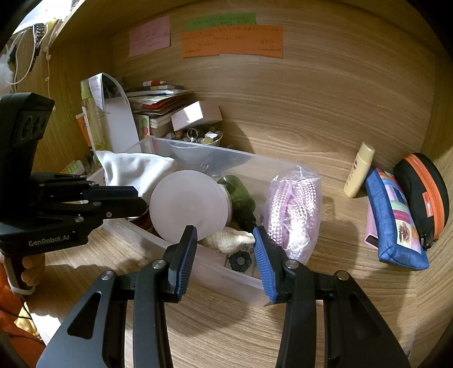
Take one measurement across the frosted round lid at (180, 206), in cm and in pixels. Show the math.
Real span ~ 6.8 cm
Opposite edges: (149, 211), (229, 199)
Span in the image = sqrt((229 - 149)**2 + (211 - 199)**2) = 81 px
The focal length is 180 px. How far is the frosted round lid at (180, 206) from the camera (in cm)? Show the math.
Distance from the camera = focal length * real span / span in the image = 180 * 6.8 / 81 = 15.1 cm
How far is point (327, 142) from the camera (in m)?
0.274
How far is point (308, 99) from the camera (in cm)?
24.8
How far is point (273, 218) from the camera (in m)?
0.106
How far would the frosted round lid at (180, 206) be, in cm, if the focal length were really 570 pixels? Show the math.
Distance from the camera = focal length * real span / span in the image = 570 * 6.8 / 81 = 47.9 cm
